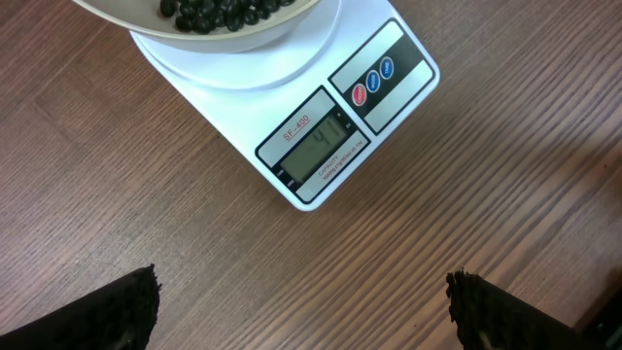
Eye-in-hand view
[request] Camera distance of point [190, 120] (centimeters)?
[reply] 23.2
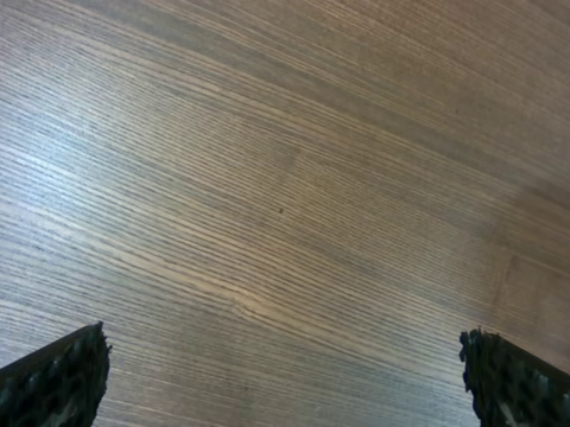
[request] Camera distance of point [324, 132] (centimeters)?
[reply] 23.2
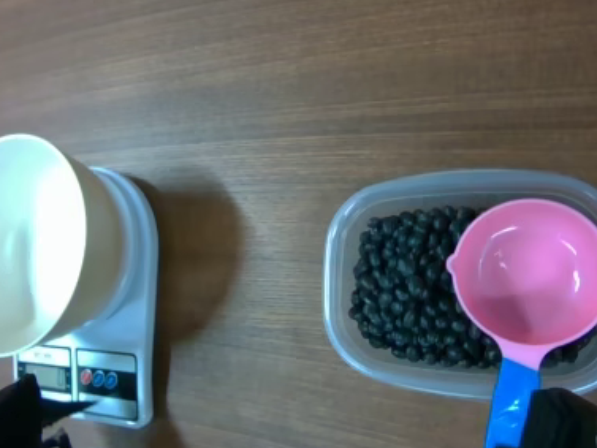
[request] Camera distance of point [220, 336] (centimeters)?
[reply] 41.3
